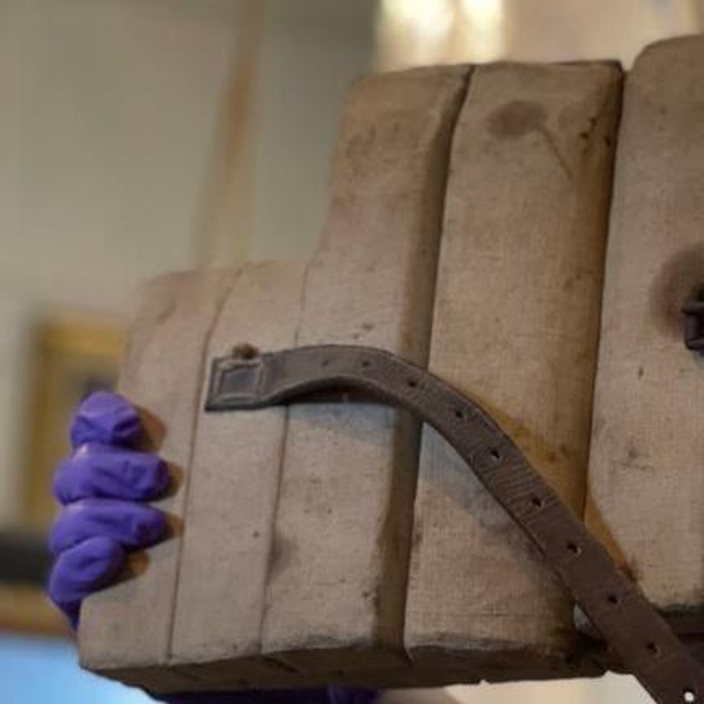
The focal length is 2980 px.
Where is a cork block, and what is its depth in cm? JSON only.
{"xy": [512, 357], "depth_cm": 112.0}
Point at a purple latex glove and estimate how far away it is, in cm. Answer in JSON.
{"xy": [101, 501], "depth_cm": 119.7}
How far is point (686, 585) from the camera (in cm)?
106.2
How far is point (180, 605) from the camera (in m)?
1.162
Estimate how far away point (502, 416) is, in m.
1.112
